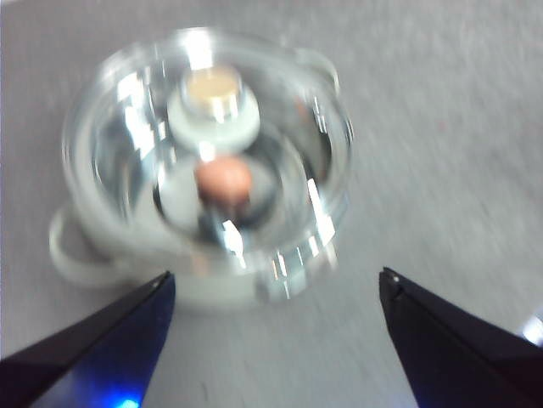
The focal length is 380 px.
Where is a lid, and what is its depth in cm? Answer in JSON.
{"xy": [208, 138], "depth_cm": 28.9}
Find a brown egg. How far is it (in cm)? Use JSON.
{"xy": [223, 178], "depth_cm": 39.1}
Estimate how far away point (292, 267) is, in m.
0.31
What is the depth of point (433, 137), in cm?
52.8
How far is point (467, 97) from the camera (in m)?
0.57
